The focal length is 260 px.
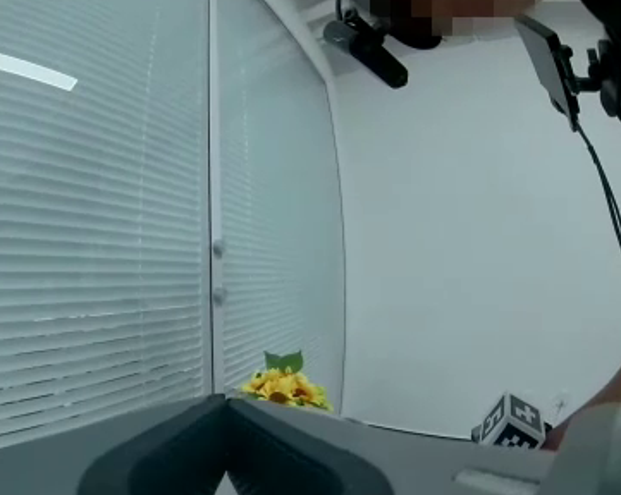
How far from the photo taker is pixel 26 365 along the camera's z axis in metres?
0.179

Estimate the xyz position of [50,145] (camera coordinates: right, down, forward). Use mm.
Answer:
(-355, -165, 241)

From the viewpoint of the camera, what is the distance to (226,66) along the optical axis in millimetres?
663

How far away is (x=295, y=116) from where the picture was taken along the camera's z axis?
1099 millimetres

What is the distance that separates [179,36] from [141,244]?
0.549m

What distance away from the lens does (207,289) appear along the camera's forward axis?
1.703 ft

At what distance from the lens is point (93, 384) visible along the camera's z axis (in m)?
0.264

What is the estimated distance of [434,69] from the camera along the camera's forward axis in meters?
1.787

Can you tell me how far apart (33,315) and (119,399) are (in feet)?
0.659

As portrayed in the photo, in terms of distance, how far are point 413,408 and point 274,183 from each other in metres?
1.540

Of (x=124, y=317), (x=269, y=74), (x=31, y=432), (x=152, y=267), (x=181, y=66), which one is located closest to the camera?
(x=31, y=432)

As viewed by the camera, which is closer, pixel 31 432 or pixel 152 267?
pixel 31 432

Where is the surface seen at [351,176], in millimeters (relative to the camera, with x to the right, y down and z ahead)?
(285, -477, 1797)

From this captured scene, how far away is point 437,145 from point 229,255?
5.442ft

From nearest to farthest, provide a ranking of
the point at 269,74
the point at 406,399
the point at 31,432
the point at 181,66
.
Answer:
1. the point at 31,432
2. the point at 181,66
3. the point at 269,74
4. the point at 406,399

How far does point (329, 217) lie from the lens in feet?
4.517

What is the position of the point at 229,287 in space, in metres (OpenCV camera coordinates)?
(-0.187, 0.095, 0.584)

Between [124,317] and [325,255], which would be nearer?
[124,317]

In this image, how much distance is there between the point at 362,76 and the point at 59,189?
2235 millimetres

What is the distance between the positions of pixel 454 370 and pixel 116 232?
1793 millimetres

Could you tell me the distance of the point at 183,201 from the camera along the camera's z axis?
0.484 m

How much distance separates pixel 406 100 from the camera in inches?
71.14

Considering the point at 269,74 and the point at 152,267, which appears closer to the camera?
the point at 152,267
